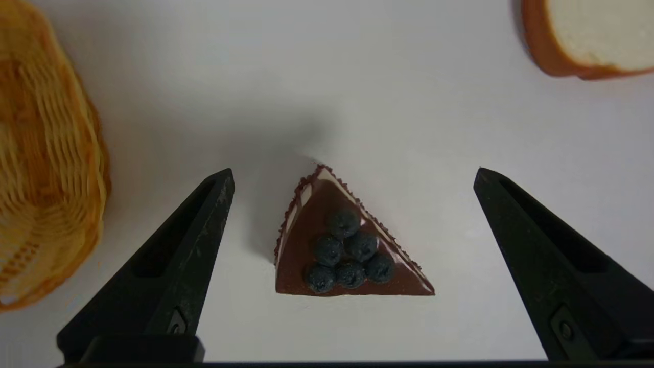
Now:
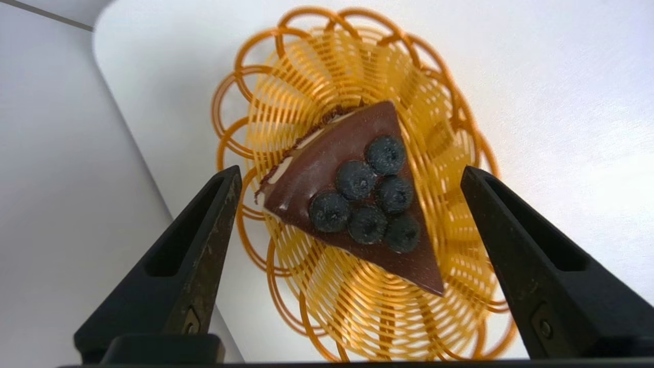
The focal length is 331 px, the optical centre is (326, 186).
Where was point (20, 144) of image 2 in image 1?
out of view
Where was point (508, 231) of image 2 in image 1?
on the gripper
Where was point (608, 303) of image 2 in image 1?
on the gripper
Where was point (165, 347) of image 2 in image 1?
on the gripper
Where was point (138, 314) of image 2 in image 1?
on the gripper
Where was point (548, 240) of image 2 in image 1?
on the gripper
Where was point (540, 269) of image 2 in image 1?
on the gripper
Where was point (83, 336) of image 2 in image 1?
on the gripper
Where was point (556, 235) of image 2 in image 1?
on the gripper
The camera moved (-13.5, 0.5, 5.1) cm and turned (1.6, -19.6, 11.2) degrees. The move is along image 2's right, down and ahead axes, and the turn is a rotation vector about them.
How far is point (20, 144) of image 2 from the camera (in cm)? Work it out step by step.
Match in image 1: out of view, so can't triangulate
Depth by eye ≈ 17.3 cm
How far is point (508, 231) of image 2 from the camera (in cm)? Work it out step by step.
Match in image 1: it moves with the camera, so can't triangulate
Depth by eye ≈ 9.8 cm
